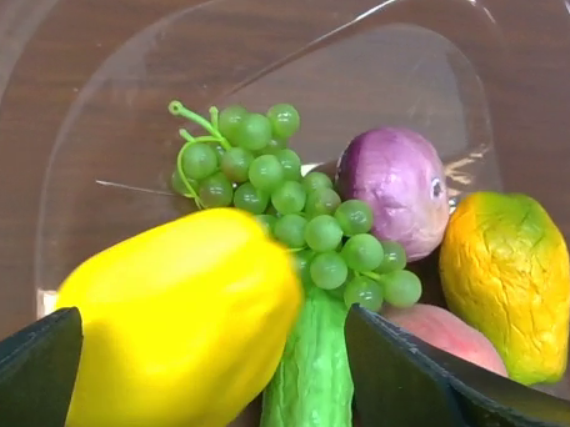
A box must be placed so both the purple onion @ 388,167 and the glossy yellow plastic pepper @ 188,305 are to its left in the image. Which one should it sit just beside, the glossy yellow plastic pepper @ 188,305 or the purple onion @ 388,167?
the purple onion

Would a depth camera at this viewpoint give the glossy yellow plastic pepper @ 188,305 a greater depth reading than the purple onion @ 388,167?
no

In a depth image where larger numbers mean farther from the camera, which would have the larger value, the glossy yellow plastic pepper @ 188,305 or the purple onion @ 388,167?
the purple onion

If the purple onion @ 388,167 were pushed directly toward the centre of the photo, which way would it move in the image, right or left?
left

